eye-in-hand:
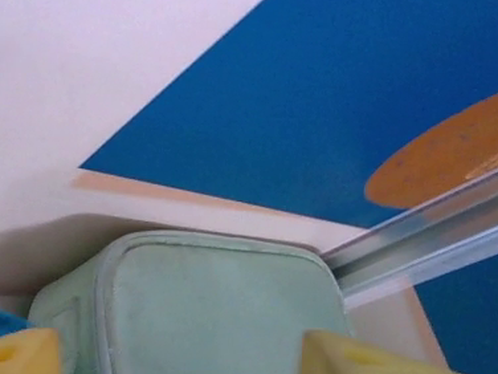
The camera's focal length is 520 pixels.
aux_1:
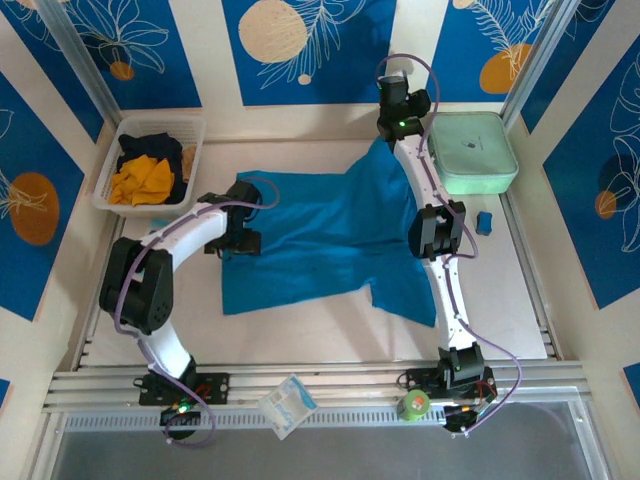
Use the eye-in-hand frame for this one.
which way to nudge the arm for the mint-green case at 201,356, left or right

Right

